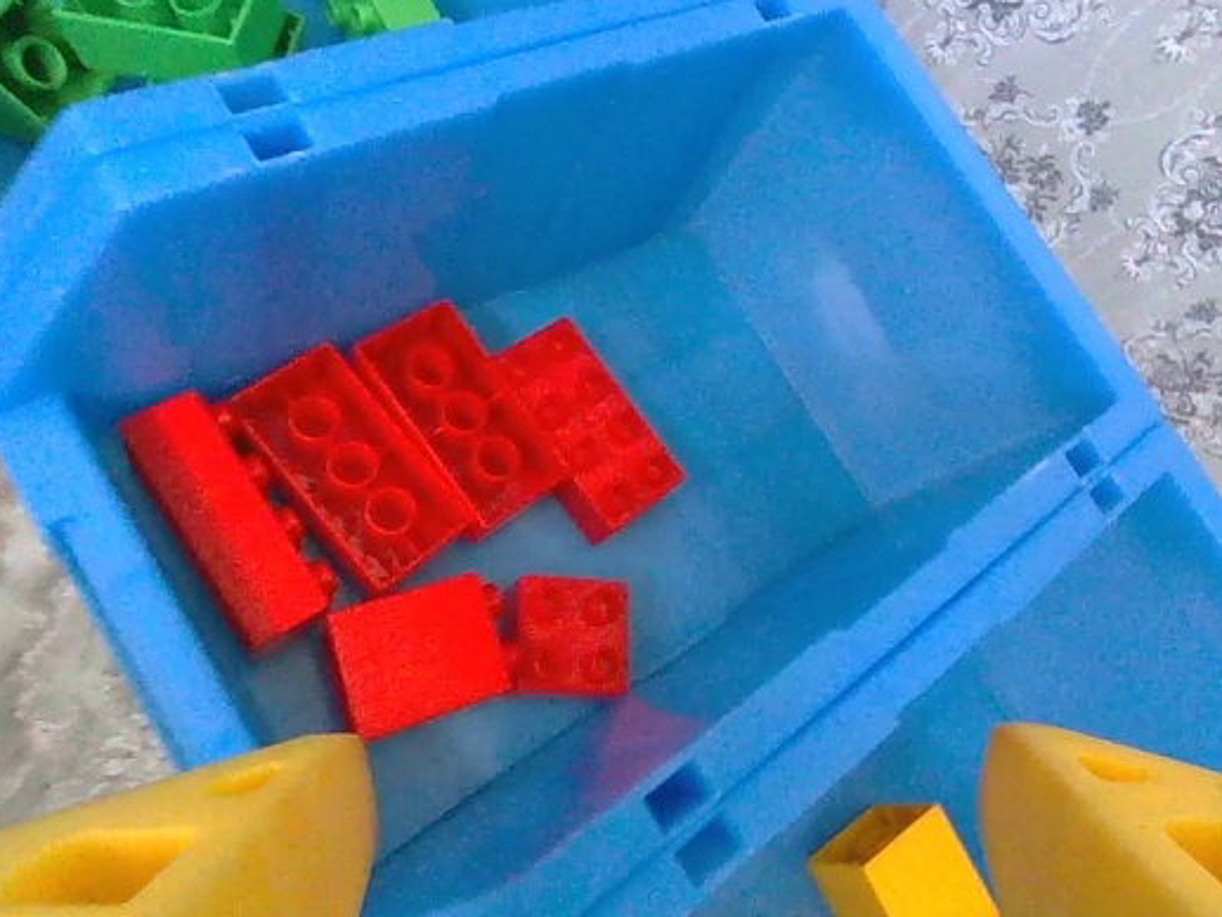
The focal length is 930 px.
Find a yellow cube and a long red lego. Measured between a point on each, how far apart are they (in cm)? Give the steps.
Yellow cube: at (906, 892), depth ≈ 25.3 cm
Long red lego: at (206, 485), depth ≈ 22.0 cm
Gap across the image ≈ 21.0 cm
Depth gap = 25.3 - 22.0 = 3.3 cm
Total distance = sqrt(gap across the image^2 + depth gap^2) = sqrt(21.0^2 + 3.3^2) = 21.3 cm
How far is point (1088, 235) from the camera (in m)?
0.370
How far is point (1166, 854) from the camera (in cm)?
6.5
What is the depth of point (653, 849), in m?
0.156
